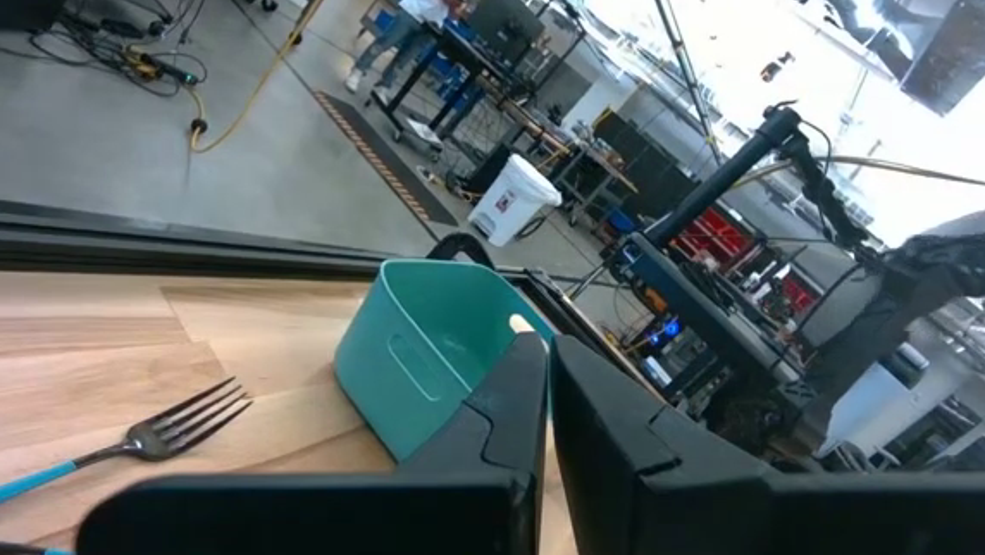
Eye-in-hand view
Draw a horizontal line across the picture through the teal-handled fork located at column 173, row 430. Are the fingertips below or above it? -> Above.
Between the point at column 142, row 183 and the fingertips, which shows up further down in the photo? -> The fingertips.
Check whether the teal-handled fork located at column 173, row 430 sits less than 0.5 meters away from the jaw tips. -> Yes.
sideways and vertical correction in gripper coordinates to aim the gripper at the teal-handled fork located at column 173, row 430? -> Left: 0.162 meters, then down: 0.107 meters.
